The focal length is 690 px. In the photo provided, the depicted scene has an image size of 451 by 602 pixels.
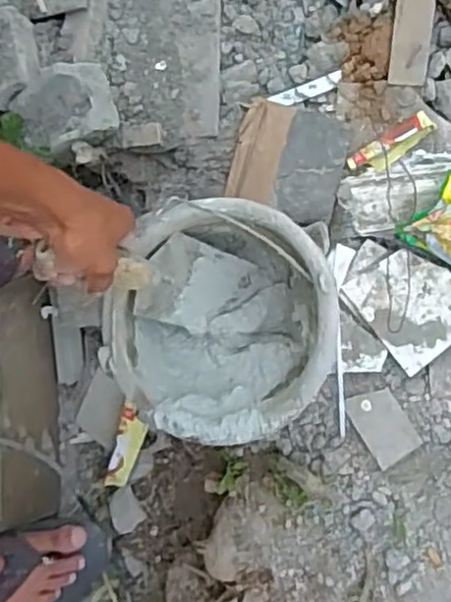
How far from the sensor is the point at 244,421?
779 mm

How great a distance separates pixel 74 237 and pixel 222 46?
474 mm

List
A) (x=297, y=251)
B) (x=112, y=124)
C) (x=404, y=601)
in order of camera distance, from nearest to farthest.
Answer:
(x=297, y=251) < (x=404, y=601) < (x=112, y=124)

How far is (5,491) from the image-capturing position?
3.238 feet

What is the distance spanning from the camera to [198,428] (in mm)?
782

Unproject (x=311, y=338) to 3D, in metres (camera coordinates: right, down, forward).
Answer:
(0.102, 0.039, 0.798)

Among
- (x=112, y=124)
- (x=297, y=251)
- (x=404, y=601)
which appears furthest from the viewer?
(x=112, y=124)

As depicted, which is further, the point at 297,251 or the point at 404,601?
the point at 404,601

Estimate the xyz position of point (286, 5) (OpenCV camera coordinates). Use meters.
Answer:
(0.084, -0.421, 0.925)

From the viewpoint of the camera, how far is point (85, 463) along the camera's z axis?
3.903ft

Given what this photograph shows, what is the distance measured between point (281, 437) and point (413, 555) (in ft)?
0.676

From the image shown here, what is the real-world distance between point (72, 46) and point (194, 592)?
2.458ft

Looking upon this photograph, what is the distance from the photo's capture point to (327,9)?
3.057 feet

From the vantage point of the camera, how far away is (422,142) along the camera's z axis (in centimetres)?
88.1

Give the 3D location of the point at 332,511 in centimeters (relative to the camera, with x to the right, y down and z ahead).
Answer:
(13.2, 24.4, 85.5)

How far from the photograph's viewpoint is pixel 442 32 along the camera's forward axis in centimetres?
87.6

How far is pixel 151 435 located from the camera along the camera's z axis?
1.113 m

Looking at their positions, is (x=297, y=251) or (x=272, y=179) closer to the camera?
(x=297, y=251)

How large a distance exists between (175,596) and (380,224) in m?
0.535

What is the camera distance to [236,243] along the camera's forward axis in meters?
0.853

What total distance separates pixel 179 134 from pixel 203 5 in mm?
181

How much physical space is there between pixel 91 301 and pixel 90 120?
10.50 inches
